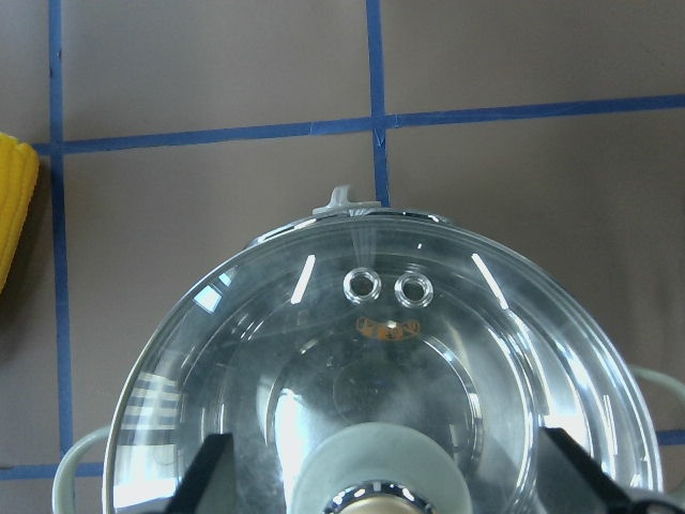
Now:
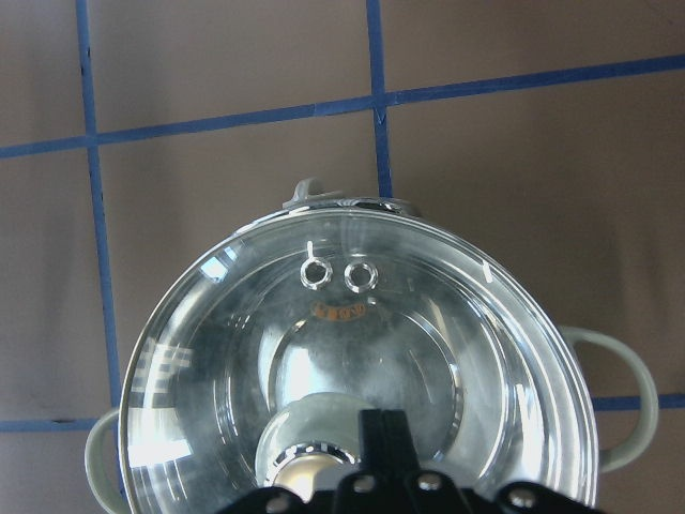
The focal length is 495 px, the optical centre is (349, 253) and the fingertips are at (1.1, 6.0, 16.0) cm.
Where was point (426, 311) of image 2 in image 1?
[446, 336]
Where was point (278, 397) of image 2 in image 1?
[277, 434]
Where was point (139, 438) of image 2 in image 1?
[127, 477]
